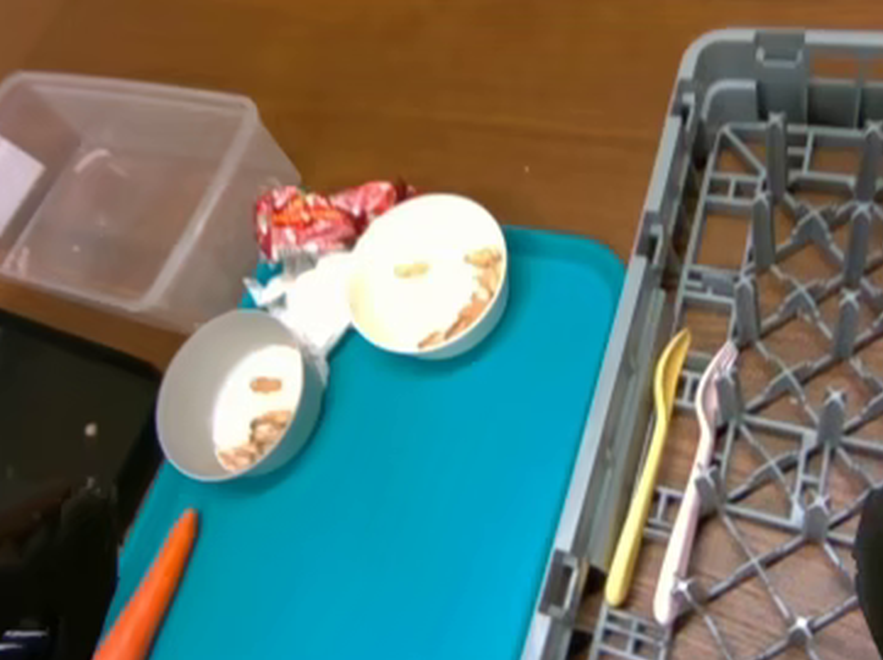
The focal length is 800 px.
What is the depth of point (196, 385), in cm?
58.4
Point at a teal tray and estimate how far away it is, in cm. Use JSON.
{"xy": [370, 553], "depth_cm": 50.6}
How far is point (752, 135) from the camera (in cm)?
53.8
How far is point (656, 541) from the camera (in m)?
0.449
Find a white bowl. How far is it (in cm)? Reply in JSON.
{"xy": [238, 333], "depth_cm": 58.8}
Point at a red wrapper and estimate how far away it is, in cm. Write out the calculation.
Position in the image: (309, 223)
Edge pixels: (255, 227), (393, 206)
Apparent span = sqrt((393 - 255)^2 + (227 - 206)^2) = 140 px
True span: about 10.9 cm
Distance = focal length * true span / apparent span = 800 * 10.9 / 140 = 62.3 cm
